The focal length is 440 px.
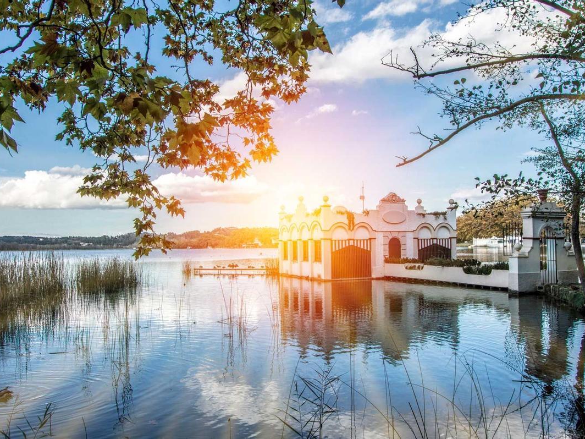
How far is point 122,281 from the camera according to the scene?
22.6 m

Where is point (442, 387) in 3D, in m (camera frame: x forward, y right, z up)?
(6.92, 2.39, -2.68)

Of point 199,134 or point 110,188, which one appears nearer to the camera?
point 199,134

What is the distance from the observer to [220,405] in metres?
6.48

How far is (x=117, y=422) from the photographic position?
597cm

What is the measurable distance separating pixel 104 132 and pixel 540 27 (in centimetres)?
835

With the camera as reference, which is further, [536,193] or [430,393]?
[536,193]

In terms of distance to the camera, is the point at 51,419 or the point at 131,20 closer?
the point at 131,20

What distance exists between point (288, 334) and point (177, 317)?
474 cm

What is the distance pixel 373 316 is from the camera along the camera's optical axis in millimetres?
13384

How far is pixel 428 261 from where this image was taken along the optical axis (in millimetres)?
23886

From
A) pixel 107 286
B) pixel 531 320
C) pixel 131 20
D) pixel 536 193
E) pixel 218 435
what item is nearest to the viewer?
pixel 131 20

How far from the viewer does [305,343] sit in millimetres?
10060

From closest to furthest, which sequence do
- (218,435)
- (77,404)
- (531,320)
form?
(218,435), (77,404), (531,320)

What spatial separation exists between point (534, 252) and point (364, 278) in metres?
10.5

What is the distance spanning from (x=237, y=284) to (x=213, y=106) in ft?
61.9

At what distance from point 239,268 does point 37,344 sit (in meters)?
24.7

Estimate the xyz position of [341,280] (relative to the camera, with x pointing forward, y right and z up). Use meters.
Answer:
(25.51, 2.86, -3.60)

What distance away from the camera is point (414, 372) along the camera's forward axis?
7.73 m

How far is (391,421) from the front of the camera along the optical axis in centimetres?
582

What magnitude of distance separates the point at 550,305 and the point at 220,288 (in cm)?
1525

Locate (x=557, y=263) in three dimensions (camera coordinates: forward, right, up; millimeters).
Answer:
(17979, 11027, -1840)

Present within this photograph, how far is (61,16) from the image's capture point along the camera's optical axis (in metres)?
6.74
